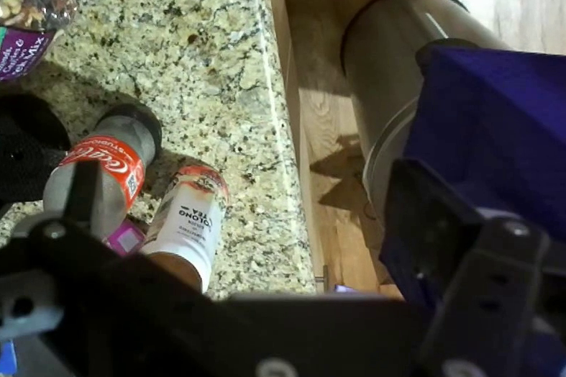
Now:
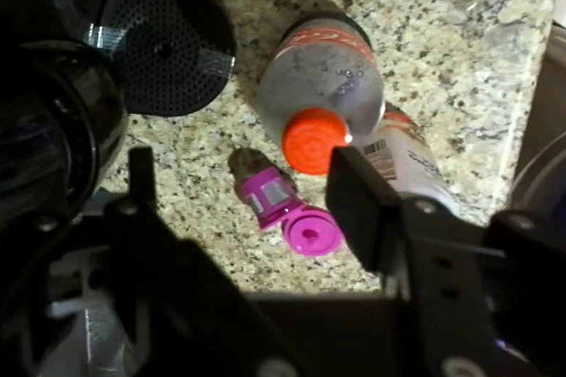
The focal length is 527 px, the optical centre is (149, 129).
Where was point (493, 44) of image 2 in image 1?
[244, 104]
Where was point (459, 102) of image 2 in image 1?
[238, 148]
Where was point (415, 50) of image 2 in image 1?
[195, 118]
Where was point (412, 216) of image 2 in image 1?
on the gripper
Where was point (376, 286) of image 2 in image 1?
[235, 290]
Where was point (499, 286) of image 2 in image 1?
on the gripper
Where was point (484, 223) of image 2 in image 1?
[289, 230]
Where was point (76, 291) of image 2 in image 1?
on the gripper
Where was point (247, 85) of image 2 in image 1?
hidden
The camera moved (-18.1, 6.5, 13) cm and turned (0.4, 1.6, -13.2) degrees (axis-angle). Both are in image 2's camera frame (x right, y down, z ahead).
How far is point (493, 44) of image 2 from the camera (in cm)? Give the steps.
Same point in image 1: (244, 104)
Lens distortion: small
Without the rotation = (244, 104) rotated by (-0.4, -1.6, 13.2) degrees = (232, 128)
Disparity in x = 232 - 493 = -261 px
Pixels from centre = 232 - 149 = 83 px
Depth = (focal length * move right - pixels from centre * move ahead) / disparity = (527 * (-18.1) - 83 * 13) / (-261) = (-9538.7 - 1079) / (-261) = -10617.7 / (-261) = 40.7 cm
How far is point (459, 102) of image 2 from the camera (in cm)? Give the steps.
Same point in image 1: (238, 148)
Lens distortion: small
Without the rotation = (238, 148) rotated by (-0.4, -1.6, 13.2) degrees = (216, 170)
Disparity in x = 216 - 459 = -243 px
Pixels from centre = 216 - 149 = 67 px
Depth = (focal length * move right - pixels from centre * move ahead) / disparity = (527 * (-18.1) - 67 * 13) / (-243) = (-9538.7 - 871) / (-243) = -10409.7 / (-243) = 42.8 cm
